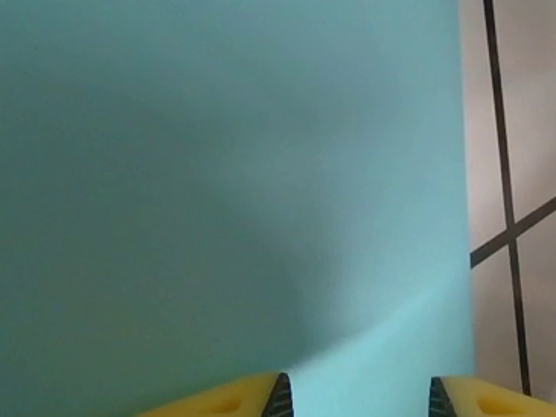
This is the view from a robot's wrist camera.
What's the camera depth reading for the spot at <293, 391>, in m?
0.106 m
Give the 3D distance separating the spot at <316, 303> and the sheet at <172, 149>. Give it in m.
0.038 m
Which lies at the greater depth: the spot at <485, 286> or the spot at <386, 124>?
the spot at <485, 286>
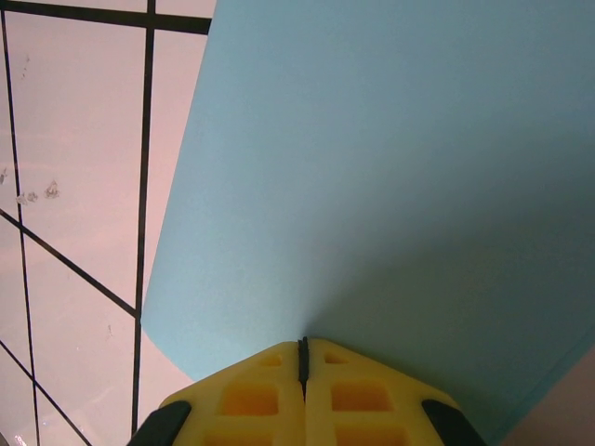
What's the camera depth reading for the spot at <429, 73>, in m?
0.067 m
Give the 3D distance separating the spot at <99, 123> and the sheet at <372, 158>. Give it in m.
0.103 m
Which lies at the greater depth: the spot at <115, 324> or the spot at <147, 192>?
the spot at <115, 324>
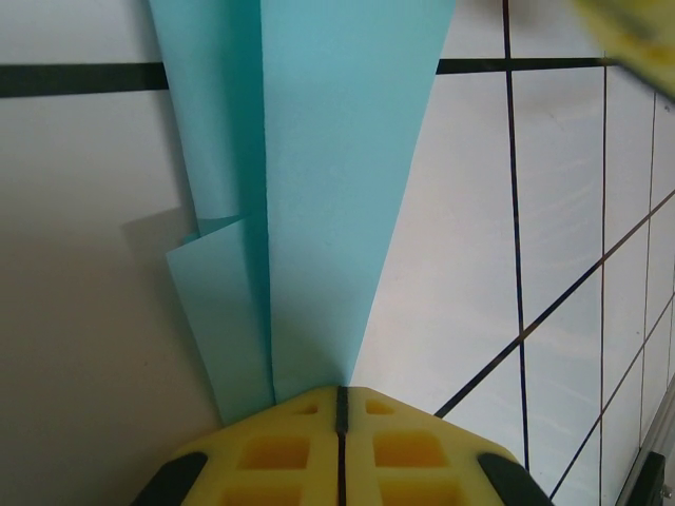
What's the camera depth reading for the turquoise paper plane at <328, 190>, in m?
0.075 m
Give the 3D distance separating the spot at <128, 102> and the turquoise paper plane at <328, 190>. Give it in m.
0.035 m
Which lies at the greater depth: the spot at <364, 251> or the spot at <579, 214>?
the spot at <579, 214>
